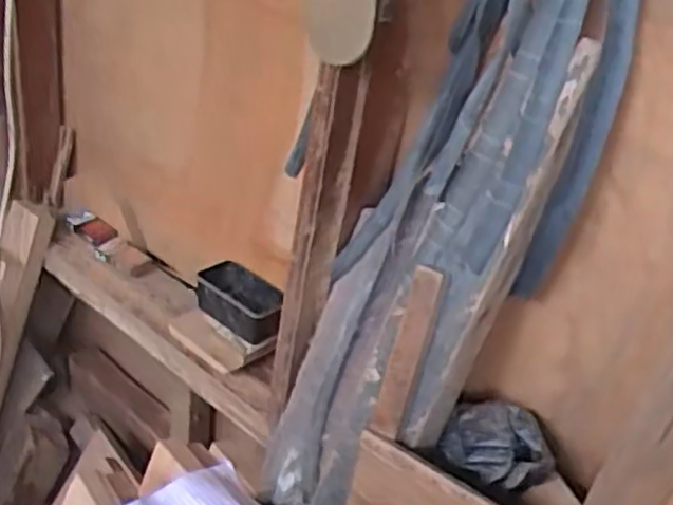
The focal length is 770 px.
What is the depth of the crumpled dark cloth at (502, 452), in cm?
85.9
